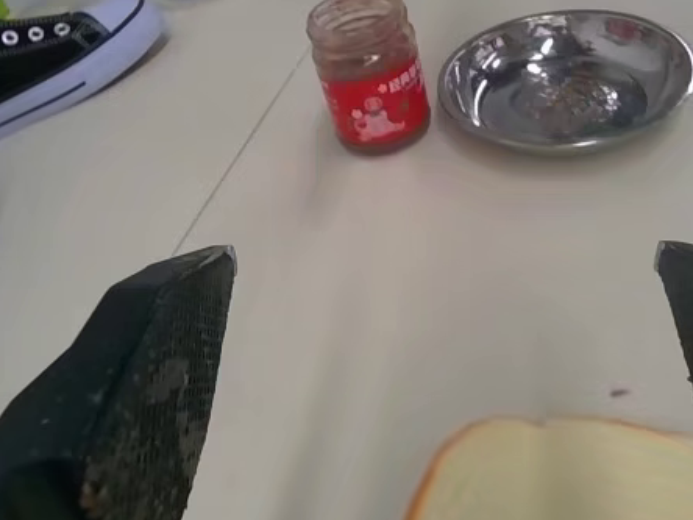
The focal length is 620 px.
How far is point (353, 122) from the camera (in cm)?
34.0
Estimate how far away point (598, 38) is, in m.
0.37
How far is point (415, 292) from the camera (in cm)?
27.7
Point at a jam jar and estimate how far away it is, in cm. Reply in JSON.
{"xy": [359, 30], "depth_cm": 31.2}
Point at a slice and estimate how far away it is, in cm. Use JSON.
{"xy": [561, 498], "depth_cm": 19.3}
